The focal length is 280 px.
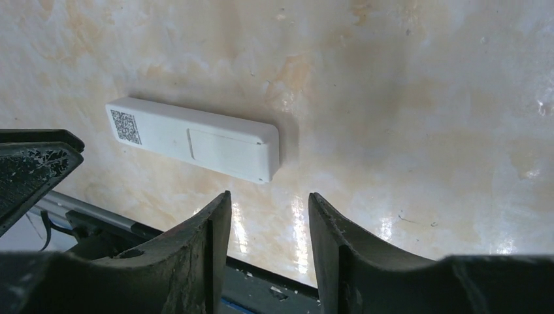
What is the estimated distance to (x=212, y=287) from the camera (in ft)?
0.334

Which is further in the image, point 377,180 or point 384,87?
point 377,180

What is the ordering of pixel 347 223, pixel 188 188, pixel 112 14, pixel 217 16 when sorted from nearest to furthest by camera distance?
pixel 347 223 → pixel 217 16 → pixel 112 14 → pixel 188 188

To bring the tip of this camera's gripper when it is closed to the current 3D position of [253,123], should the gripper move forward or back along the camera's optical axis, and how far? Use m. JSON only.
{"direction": "forward", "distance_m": 0.032}

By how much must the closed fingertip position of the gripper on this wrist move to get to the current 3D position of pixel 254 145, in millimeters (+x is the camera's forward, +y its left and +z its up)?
(20, 10, 28)

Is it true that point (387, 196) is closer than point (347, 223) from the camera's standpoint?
No

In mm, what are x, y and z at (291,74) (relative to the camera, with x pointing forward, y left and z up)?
(160, -8, 48)

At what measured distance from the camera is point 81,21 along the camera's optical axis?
22.3 centimetres

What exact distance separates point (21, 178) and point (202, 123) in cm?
9.4

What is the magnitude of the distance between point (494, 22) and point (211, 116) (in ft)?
0.511

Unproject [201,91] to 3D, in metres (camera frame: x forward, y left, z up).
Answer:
(0.197, 0.053, 0.047)

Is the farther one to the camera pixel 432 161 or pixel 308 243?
pixel 308 243

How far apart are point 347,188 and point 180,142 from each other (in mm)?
119

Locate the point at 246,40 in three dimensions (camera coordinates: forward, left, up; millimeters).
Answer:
(163, 18, 68)

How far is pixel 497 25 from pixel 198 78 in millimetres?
163

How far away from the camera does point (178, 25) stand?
181 millimetres

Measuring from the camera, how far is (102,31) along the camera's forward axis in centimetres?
21.7

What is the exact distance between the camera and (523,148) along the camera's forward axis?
0.406ft

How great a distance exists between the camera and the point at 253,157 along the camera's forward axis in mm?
173

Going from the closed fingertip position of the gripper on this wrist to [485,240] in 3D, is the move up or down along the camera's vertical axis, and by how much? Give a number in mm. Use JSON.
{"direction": "down", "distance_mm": 24}

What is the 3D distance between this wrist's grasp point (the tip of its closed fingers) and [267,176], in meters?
0.031

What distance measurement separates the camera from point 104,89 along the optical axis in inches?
9.83

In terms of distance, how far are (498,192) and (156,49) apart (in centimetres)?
22.5

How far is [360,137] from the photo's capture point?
0.517 feet

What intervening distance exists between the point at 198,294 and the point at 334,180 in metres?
0.116

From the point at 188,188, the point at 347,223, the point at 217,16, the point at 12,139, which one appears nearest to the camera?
the point at 347,223

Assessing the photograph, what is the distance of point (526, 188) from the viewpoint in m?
0.131
